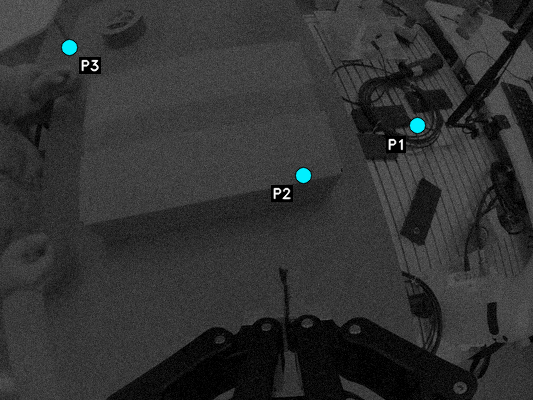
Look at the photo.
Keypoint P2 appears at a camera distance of 37.5 cm.
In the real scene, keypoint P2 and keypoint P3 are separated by 69.0 cm, point to point.
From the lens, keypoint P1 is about 71.0 cm away.
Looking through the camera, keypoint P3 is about 58.3 cm away.
